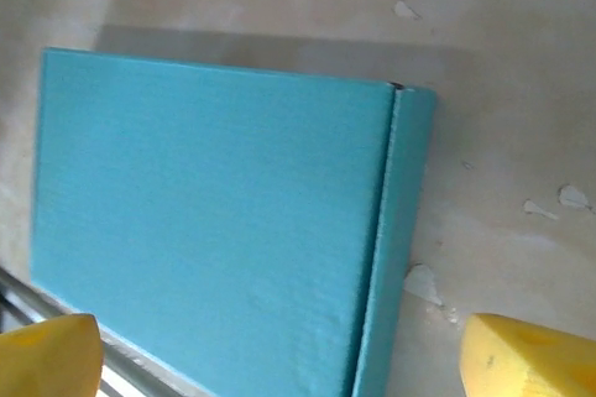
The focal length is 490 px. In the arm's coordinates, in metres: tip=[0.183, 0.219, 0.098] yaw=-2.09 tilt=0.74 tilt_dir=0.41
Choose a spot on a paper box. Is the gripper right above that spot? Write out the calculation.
Paper box: pixel (218, 225)
Where the gripper would land: (435, 248)
Offset right in the picture ~ -0.072 m
Offset up in the picture ~ 0.006 m
Picture right, in the arm's axes = (cos(yaw), sin(yaw)) = (cos(-2.09), sin(-2.09)) = (-0.496, -0.868)
Picture up, in the arm's axes = (-sin(yaw), cos(yaw)) = (0.868, -0.496)
Move = offset right * picture right + offset up * picture up = -0.072 * (-0.496, -0.868) + 0.006 * (0.868, -0.496) = (0.041, 0.060) m
Target = tip + move = (0.183, 0.219) + (0.041, 0.060) = (0.224, 0.279) m
Distance to move = sqrt(0.041**2 + 0.060**2) = 0.073 m
Lined up (within 0.02 m)? 0.073 >= 0.02, so no
